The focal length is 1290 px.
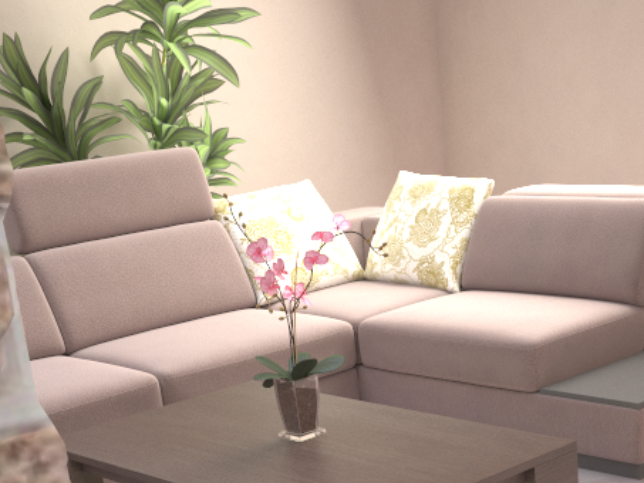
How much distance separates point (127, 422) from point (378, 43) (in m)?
3.60

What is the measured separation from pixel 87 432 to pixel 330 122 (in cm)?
331

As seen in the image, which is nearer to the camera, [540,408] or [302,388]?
[302,388]

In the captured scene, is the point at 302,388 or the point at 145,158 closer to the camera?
the point at 302,388

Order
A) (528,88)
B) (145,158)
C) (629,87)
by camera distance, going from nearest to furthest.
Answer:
(145,158) < (629,87) < (528,88)

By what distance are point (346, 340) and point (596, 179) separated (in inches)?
92.3

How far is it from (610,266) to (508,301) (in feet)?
1.16

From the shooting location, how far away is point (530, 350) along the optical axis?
150 inches

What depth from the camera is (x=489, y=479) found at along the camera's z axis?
2688 mm

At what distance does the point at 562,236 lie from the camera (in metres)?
4.41

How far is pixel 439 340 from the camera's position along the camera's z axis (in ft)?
13.4

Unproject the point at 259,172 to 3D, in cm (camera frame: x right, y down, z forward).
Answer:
(-28, -30, 619)

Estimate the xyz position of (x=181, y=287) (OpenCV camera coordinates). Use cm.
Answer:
(-49, 17, 458)

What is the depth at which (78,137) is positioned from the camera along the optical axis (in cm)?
524

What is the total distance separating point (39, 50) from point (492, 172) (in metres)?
2.38

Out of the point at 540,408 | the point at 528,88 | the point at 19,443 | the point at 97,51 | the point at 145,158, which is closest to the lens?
the point at 19,443

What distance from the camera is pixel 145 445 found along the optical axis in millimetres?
3209

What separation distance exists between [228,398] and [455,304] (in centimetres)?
107

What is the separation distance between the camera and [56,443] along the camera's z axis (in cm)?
54

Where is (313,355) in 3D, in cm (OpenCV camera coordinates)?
(-3, 37, 426)

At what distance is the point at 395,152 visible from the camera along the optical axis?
676 cm

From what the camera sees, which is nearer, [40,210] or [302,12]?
[40,210]

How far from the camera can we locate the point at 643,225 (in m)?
4.20
